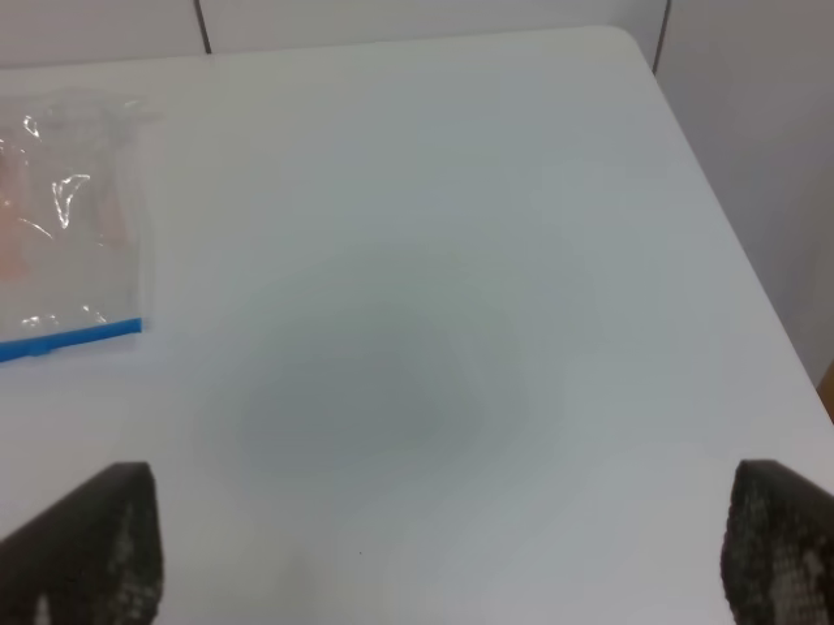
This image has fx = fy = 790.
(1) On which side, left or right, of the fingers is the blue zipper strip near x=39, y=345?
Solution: left
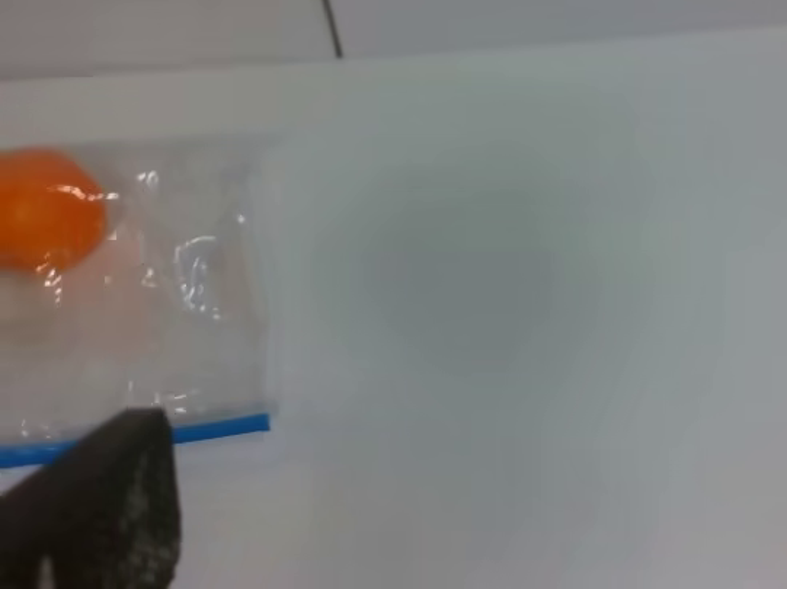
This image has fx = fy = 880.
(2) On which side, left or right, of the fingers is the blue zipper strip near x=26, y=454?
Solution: left
